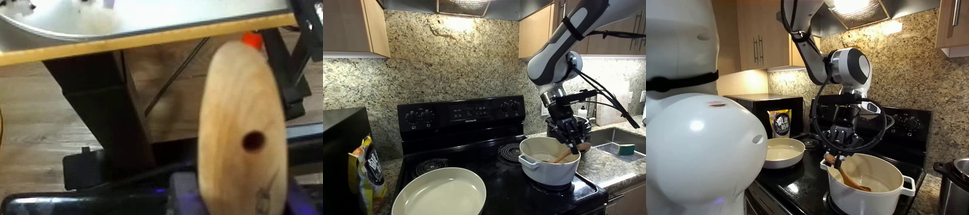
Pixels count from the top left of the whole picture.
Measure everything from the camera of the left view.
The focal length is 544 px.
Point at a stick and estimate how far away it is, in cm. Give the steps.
Location: (243, 118)
Edges: (197, 179), (287, 179)
Size in the image = 287 - 197 = 90 px
True size: about 2.4 cm
Distance from the camera = focal length * true size / size in the image = 544 * 2.4 / 90 = 14.5 cm
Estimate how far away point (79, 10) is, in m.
0.408
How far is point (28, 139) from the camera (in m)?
1.335
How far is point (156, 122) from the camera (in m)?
1.306
